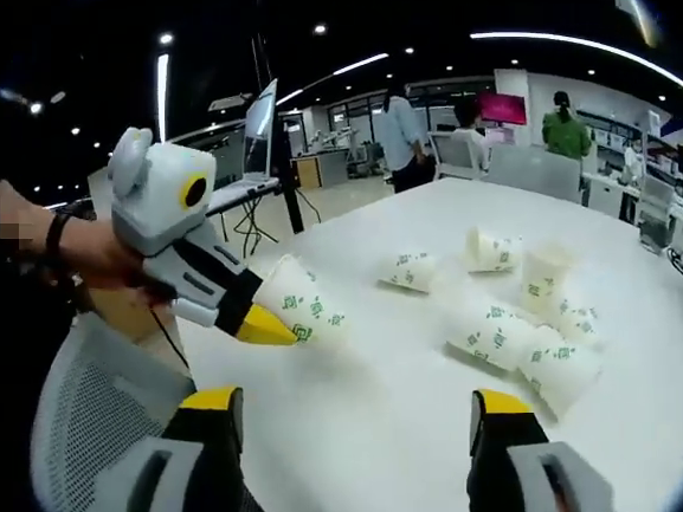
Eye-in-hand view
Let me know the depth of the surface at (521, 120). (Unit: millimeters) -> Looks like 1849 millimeters.
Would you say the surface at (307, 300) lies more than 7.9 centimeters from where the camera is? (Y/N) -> Y
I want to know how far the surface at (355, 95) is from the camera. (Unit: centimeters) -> I'd say 493 centimeters.
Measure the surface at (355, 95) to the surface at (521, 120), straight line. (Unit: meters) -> approx 4.15 meters
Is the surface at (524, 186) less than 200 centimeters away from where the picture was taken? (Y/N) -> Y
